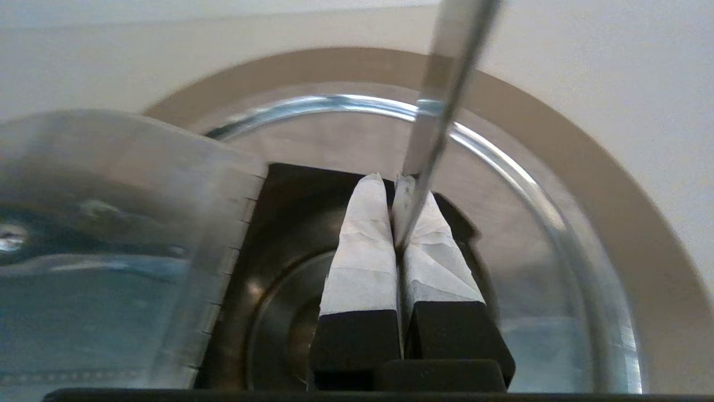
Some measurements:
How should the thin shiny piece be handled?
Grip it firmly and move it slowly, since its edge might be sharp.

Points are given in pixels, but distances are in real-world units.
How far does the spot at x=222, y=230 sit from the spot at x=202, y=33? Say it as you would aloud.
Fifteen centimetres

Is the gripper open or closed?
The gripper is closed on a thin, flat, shiny object.

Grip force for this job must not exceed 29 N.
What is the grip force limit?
The grip force limit is 29 N.

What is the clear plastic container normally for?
Holding or storing things

nearer the camera? the spot at x=520, y=297 or the spot at x=290, y=166
The spot at x=520, y=297

If you stretched a string from the point at pixel x=613, y=212 straight to the point at pixel x=279, y=312, how long would it be? Say it as you would aloud.
Seventeen centimetres

